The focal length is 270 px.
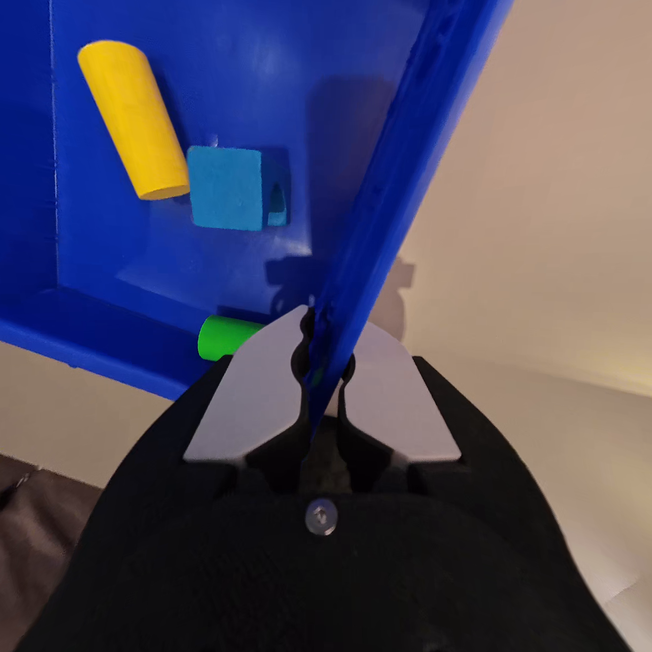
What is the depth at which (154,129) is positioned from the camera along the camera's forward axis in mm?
137

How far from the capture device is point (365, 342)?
10.3 centimetres

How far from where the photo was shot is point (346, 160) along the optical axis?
0.504 ft

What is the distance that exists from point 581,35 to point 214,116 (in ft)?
0.614

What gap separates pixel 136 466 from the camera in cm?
6.2

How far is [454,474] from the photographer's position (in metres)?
0.061

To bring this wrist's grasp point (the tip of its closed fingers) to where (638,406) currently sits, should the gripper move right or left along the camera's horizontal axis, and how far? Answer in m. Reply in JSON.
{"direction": "right", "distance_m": 0.229}

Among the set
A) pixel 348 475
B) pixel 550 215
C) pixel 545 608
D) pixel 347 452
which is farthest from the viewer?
pixel 348 475

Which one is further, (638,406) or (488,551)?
(638,406)

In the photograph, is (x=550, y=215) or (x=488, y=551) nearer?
(x=488, y=551)

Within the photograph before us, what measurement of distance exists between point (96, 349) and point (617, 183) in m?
0.316

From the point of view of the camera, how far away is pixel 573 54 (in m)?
0.133

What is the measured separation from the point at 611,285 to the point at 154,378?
28.8 cm

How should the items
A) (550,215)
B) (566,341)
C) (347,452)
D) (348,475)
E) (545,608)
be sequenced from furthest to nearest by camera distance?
(348,475), (566,341), (550,215), (347,452), (545,608)

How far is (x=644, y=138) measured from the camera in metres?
0.141

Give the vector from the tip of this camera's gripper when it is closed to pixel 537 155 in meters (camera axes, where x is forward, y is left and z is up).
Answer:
(0.003, -0.116, 0.086)

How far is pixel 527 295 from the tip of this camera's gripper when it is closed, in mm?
136

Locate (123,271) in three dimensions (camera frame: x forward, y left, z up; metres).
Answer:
(0.192, 0.142, 0.038)

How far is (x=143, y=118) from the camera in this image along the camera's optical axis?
13.4 centimetres

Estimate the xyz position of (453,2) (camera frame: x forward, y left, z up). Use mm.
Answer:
(83, -39, 98)

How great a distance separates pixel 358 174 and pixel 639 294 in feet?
0.624

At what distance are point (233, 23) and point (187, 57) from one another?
2.9cm

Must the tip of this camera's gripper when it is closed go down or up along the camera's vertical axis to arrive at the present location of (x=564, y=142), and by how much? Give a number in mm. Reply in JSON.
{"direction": "up", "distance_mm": 91}

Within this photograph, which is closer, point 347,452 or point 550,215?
point 347,452

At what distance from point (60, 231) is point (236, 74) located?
0.154 metres

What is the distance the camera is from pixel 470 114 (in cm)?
14.5

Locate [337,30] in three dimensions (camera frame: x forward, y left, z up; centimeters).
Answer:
(13.4, -0.6, 14.5)
